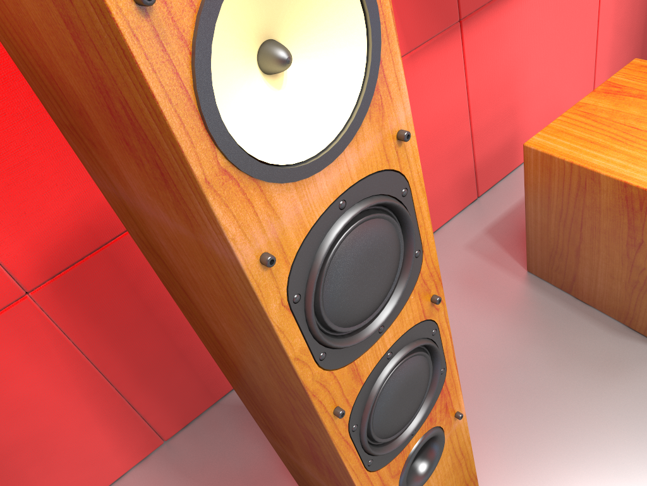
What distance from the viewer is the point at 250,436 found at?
119 cm

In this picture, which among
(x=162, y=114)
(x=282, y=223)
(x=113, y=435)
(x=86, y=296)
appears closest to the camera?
(x=162, y=114)

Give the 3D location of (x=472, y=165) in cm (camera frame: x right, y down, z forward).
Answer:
(39, -20, 145)

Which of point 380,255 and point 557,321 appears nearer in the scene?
point 380,255

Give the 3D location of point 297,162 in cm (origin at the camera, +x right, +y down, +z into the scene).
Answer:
(-2, -6, 40)

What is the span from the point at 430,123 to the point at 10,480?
3.67ft

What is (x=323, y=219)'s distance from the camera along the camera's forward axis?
44 centimetres

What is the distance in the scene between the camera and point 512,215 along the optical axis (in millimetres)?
1452

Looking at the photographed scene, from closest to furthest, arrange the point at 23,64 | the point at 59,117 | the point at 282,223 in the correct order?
the point at 282,223, the point at 23,64, the point at 59,117

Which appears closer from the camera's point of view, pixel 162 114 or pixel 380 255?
pixel 162 114

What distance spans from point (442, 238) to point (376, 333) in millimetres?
945

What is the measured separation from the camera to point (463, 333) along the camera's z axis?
1.23 m

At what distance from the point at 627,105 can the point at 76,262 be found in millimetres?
1046

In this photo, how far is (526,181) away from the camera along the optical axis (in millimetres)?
1127

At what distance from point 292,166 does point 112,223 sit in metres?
0.63

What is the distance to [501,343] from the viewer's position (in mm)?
1188

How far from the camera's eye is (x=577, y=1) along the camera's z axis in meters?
1.41

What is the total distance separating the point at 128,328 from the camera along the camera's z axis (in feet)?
3.43

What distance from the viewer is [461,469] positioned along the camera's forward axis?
2.86ft

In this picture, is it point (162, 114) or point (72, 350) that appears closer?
point (162, 114)

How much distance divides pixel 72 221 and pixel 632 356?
1.05m

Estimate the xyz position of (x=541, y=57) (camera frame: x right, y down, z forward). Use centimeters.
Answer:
(56, -47, 143)

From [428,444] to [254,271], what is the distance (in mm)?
491
